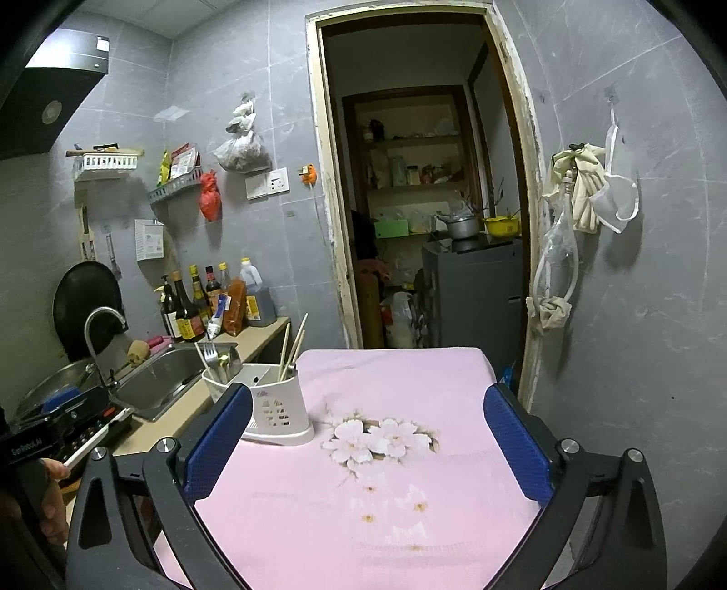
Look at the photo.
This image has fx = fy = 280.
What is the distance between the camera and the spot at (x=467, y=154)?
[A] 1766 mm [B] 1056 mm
[A] 1766 mm
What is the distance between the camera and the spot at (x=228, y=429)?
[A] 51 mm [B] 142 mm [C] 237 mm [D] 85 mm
[D] 85 mm
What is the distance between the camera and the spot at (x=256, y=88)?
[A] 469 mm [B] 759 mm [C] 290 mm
[B] 759 mm
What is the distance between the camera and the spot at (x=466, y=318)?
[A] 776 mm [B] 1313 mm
[B] 1313 mm
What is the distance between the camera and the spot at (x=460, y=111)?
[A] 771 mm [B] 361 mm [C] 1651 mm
[C] 1651 mm
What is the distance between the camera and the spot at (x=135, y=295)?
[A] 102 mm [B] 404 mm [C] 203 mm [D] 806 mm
[D] 806 mm
